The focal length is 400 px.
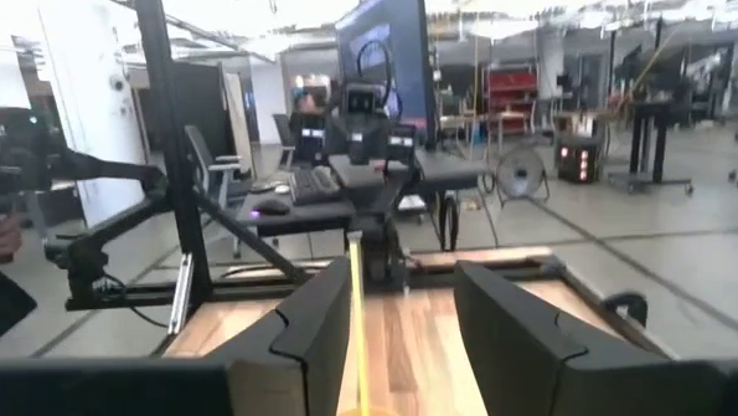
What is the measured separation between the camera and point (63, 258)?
0.755 meters

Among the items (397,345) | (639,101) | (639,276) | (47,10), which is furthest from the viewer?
(639,101)

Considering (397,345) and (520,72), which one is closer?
(397,345)

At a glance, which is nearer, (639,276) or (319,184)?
(319,184)

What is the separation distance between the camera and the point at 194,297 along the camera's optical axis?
0.802m

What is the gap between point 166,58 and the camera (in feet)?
2.282

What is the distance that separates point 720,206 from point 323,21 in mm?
4652

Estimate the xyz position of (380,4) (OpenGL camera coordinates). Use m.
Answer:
(0.030, 0.554, -1.088)

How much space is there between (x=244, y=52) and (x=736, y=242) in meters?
5.234

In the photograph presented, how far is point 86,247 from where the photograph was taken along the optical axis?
2.571 feet

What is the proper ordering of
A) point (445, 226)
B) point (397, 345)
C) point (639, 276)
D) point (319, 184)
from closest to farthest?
point (397, 345), point (319, 184), point (445, 226), point (639, 276)

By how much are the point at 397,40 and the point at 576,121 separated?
182.40 inches

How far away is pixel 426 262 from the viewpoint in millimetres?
897

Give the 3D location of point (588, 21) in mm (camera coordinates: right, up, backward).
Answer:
(2757, 2337, -5016)

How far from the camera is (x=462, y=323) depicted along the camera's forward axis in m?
0.099

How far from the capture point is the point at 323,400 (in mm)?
72

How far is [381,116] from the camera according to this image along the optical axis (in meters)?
0.632

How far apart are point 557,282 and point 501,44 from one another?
16.660 feet

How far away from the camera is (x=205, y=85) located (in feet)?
12.462

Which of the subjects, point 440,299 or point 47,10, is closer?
point 440,299

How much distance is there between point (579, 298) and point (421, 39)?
2.133ft

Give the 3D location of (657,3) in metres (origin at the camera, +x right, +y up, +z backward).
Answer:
(3.484, 2.468, -4.815)

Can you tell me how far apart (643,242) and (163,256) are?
13.244 ft
